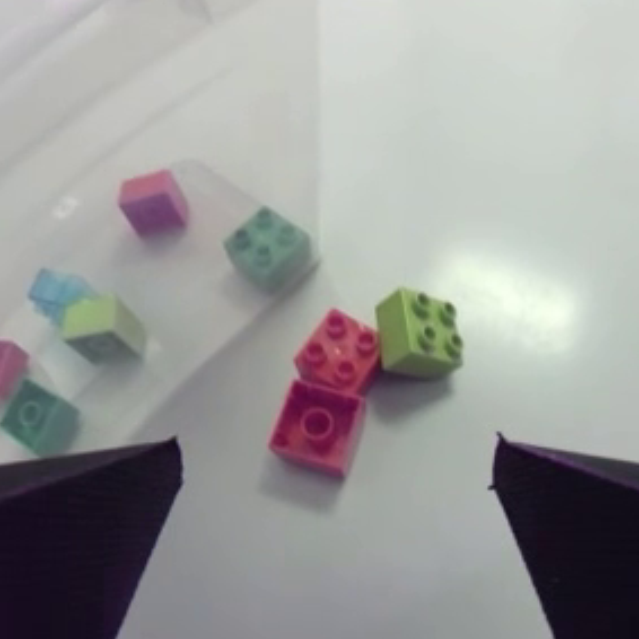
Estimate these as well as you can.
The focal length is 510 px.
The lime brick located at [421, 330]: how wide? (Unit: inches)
Around 1.4 in across.
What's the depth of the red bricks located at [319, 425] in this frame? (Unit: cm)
I'd estimate 21.3 cm.
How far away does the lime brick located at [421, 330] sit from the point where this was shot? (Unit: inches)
Depth: 8.1 in.
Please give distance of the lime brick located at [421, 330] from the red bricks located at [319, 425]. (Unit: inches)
Approximately 2.3 in.
